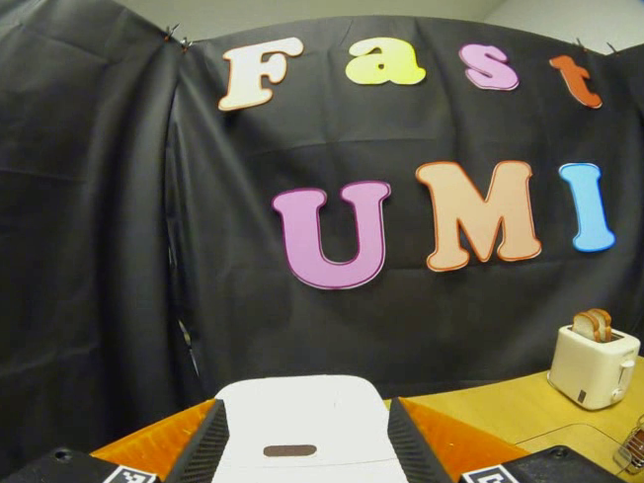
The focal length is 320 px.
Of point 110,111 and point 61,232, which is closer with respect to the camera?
point 61,232

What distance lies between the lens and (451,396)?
2.073 ft

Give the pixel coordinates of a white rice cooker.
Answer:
(302,457)

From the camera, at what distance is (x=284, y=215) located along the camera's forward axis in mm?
835

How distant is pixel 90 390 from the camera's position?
449mm

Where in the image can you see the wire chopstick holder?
(643, 445)

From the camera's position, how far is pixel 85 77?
0.491 metres

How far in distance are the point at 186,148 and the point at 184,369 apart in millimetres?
730

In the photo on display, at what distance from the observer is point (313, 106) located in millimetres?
848

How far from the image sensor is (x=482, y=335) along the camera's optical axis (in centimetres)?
71.9

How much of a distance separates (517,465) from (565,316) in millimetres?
878

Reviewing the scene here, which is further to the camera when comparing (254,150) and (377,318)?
(254,150)

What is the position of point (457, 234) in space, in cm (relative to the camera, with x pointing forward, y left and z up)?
(74.6, -34.2, 2.4)

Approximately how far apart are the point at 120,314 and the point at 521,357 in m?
1.039

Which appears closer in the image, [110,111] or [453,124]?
[110,111]

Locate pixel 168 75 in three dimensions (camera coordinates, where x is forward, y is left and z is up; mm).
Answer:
(849, 510, 658)

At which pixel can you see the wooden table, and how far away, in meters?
(526,405), 0.512 meters

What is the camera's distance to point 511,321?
708 mm

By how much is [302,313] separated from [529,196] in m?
0.718

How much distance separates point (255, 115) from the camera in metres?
0.884
